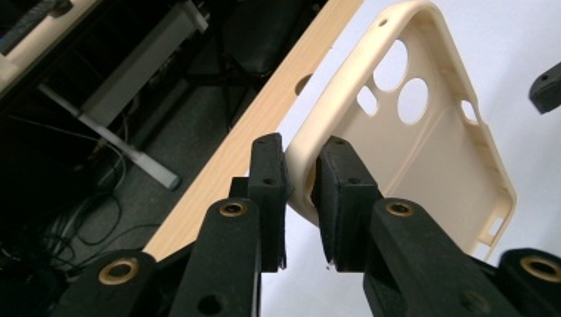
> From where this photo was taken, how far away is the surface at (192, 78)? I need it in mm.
1103 mm
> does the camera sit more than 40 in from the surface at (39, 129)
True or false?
true
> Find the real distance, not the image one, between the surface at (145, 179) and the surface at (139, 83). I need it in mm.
483 mm
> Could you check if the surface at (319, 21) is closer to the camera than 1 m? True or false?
true
